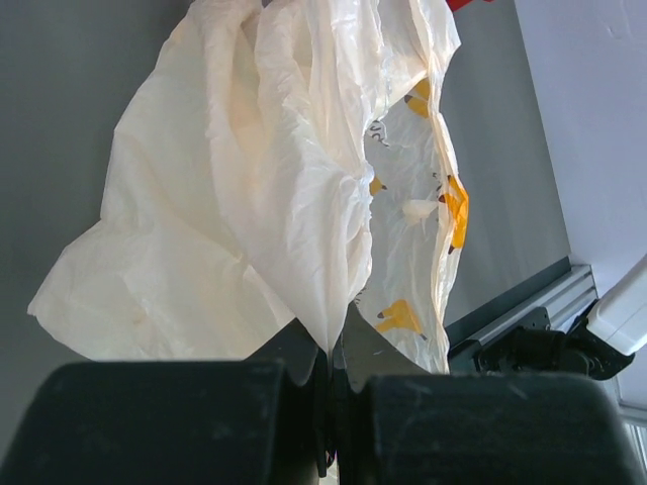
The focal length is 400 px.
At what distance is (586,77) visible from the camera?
68.7 cm

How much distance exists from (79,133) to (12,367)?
0.164 m

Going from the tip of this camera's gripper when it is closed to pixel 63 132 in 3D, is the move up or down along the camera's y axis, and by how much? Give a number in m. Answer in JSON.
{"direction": "up", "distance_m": 0.098}

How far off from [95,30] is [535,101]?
2.278 ft

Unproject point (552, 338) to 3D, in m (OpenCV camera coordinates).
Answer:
(0.296, 0.127, 0.518)

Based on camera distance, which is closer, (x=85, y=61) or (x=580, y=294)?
(x=85, y=61)

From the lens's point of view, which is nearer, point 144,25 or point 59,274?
point 59,274

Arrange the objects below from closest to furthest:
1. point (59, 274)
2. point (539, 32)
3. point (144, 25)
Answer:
point (59, 274)
point (144, 25)
point (539, 32)

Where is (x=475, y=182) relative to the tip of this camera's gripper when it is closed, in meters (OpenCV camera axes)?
(0.213, -0.108, 0.423)

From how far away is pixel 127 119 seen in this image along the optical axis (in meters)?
0.293

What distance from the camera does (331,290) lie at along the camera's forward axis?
0.108 metres

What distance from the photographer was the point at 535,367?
0.524 m

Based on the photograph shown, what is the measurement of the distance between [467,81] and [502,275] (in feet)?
0.968

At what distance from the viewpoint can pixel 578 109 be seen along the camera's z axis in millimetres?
708

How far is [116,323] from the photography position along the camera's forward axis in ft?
0.876

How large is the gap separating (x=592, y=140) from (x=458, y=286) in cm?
42.6

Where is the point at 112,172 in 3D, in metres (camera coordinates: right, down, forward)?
(-0.156, -0.051, 0.284)

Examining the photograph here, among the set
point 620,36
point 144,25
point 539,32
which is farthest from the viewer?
point 539,32

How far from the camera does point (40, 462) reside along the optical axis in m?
0.030

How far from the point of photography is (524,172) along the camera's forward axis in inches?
25.86

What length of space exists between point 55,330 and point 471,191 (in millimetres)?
509

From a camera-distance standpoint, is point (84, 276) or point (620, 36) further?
point (620, 36)

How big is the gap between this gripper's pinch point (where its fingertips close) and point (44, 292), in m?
0.215

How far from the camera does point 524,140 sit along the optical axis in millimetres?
670

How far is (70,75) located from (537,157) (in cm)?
69.0

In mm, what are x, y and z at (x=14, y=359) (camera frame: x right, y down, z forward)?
(-204, 75, 254)

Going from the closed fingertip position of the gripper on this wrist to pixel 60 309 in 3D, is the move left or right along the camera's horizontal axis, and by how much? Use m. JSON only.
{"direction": "left", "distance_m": 0.176}
